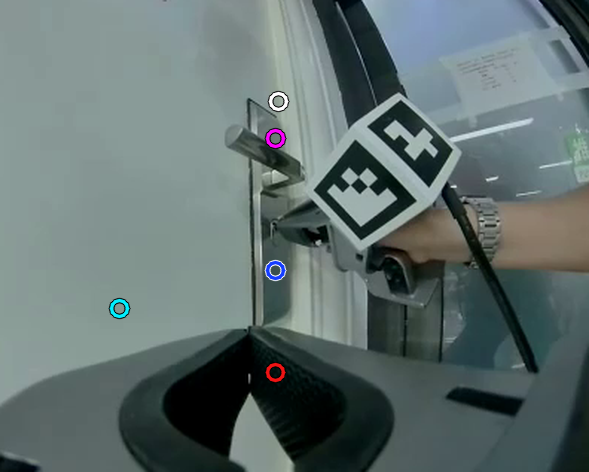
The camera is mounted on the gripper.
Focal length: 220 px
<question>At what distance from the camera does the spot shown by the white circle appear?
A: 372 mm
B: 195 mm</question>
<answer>A</answer>
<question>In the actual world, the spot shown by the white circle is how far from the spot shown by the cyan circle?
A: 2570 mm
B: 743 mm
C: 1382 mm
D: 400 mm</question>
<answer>D</answer>
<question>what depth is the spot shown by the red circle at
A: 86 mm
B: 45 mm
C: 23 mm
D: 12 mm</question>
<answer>A</answer>
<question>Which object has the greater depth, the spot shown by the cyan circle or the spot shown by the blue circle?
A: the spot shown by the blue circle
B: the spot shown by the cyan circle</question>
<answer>A</answer>
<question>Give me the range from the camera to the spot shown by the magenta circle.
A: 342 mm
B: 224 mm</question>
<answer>A</answer>
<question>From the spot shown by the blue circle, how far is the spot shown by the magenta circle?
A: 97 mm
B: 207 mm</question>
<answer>B</answer>
